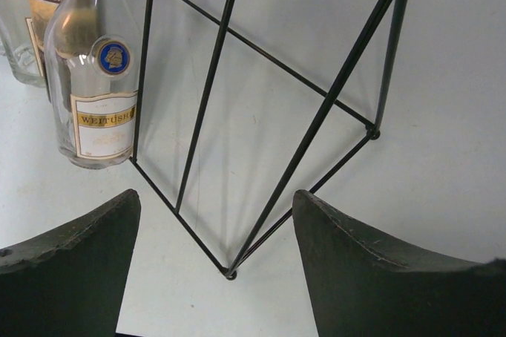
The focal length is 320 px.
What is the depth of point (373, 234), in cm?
9.1
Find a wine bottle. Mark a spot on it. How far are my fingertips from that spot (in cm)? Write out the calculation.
Where the fingertips would meet: pixel (214, 197), depth ≈ 14.9 cm
Wine bottle: pixel (92, 36), depth ≈ 26.1 cm
Forward = object depth − fingertip depth = 26.1 − 14.9 = 11.2 cm
Right of the fingertips ≈ -10.1 cm
Down from the fingertips ≈ -11.9 cm
Total distance = √(forward² + right² + down²) = √(11.2² + (-10.1)² + (-11.9)²) = 19.2 cm
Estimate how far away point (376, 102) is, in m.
0.310
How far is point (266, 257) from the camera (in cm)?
31.1
